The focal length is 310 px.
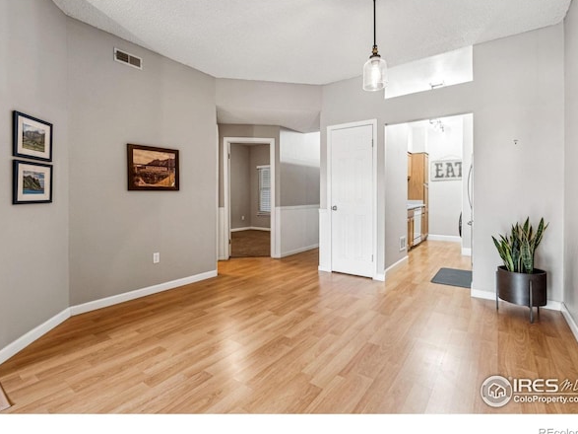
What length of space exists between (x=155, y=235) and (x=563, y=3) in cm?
444

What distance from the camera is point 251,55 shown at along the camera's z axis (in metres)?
3.57

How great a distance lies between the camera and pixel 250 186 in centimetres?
967

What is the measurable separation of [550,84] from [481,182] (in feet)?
3.46

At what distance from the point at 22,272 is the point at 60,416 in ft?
4.29

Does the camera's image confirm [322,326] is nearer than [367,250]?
Yes

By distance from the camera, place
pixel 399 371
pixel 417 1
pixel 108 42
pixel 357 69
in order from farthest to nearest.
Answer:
1. pixel 357 69
2. pixel 108 42
3. pixel 417 1
4. pixel 399 371

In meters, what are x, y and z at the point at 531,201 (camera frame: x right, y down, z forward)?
(2.38, -0.15, 3.03)

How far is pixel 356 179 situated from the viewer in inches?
168

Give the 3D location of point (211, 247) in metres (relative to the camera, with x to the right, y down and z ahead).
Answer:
(-1.08, 0.42, 4.25)

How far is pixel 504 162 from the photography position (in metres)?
3.16

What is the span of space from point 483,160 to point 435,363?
229 centimetres

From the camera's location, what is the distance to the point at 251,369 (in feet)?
6.50

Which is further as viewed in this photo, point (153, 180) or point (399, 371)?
point (153, 180)

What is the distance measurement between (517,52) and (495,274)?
2.25 metres

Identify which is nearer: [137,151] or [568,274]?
[568,274]

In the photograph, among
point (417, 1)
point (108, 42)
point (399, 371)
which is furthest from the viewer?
point (108, 42)

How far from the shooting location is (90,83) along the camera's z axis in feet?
9.65

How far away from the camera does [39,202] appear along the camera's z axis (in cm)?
249

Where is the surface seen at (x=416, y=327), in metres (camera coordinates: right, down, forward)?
(1.08, 0.94, 2.61)

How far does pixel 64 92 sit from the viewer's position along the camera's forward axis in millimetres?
2767

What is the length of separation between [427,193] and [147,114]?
6.54m

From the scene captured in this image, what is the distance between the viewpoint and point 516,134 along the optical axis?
10.1 ft
